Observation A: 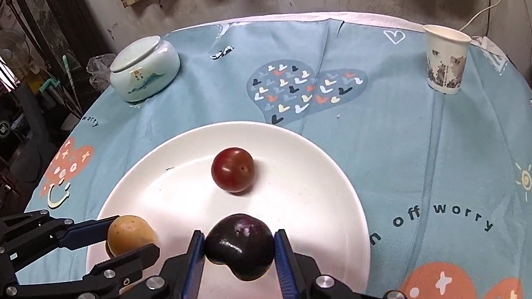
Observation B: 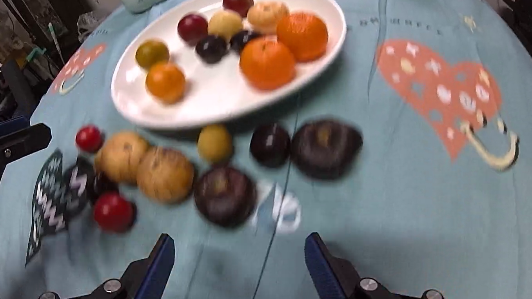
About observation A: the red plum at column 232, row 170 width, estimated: 3.9 centimeters
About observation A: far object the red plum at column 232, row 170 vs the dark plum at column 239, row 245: the red plum
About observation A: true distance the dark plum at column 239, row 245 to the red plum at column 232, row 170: 10.2 centimeters
